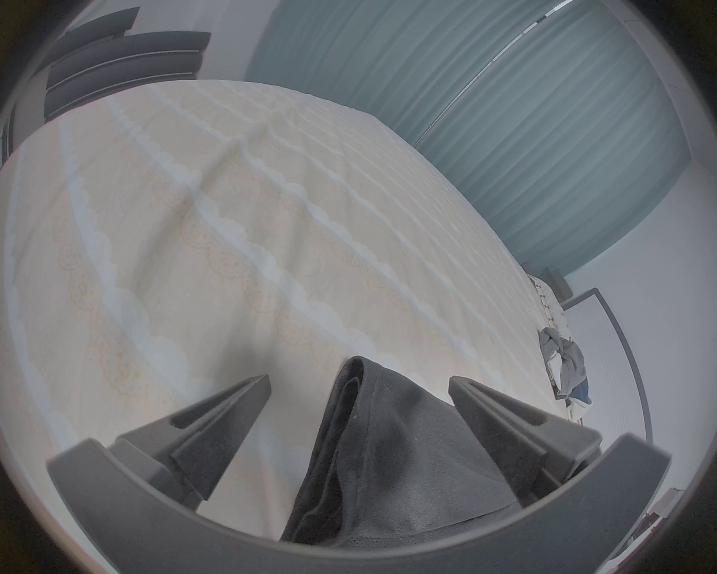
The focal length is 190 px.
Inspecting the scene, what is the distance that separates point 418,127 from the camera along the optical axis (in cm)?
102.3

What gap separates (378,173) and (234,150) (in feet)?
0.774

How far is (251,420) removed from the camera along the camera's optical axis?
67mm

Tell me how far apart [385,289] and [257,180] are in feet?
0.480

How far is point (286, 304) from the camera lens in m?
0.109

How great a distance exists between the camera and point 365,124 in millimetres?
567

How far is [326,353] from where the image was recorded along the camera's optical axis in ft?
0.354

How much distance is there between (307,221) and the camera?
15.2cm

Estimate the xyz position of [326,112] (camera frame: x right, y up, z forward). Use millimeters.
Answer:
(-85, 466, 403)

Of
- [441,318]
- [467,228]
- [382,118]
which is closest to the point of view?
[441,318]

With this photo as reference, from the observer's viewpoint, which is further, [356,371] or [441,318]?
[441,318]

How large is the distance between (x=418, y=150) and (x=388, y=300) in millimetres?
1398

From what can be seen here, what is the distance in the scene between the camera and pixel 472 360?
0.188m

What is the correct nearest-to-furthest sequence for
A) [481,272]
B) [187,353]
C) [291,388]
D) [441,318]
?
[187,353] < [291,388] < [441,318] < [481,272]

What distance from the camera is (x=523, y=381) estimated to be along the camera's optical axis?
25.3cm

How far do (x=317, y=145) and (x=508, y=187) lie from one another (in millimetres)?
1452

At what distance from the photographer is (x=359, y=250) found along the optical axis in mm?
171

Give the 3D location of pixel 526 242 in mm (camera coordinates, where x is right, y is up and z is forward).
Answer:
(1347, 357, 1225)

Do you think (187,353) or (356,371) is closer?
(187,353)

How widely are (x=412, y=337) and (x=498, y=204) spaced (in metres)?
1.531

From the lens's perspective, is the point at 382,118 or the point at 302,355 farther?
the point at 382,118

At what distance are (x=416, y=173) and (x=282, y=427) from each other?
60.7 cm

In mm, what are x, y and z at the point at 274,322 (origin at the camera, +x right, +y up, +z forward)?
(-45, -19, 100)
